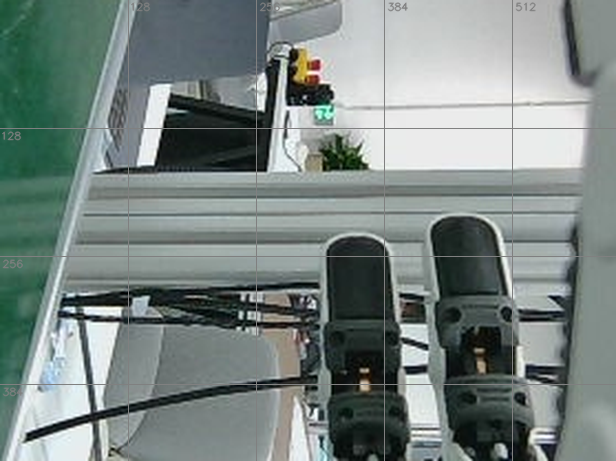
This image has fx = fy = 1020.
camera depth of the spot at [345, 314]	23.2 cm
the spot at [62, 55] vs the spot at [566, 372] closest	the spot at [566, 372]
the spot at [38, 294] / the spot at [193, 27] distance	95.4 cm
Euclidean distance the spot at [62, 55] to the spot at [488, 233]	18.1 cm
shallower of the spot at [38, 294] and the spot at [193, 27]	the spot at [38, 294]
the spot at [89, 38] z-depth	38.4 cm
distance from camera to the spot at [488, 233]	23.9 cm
